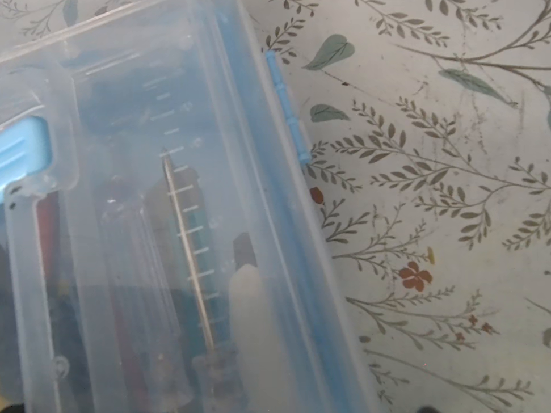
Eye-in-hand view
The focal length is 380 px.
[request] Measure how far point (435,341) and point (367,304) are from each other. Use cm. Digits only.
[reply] 3.5
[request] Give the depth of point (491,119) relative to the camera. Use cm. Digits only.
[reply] 23.2
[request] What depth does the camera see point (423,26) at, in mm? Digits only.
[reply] 248
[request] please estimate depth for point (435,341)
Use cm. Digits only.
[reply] 20.2
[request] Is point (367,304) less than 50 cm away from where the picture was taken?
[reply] yep
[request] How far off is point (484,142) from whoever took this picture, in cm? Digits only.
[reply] 22.8
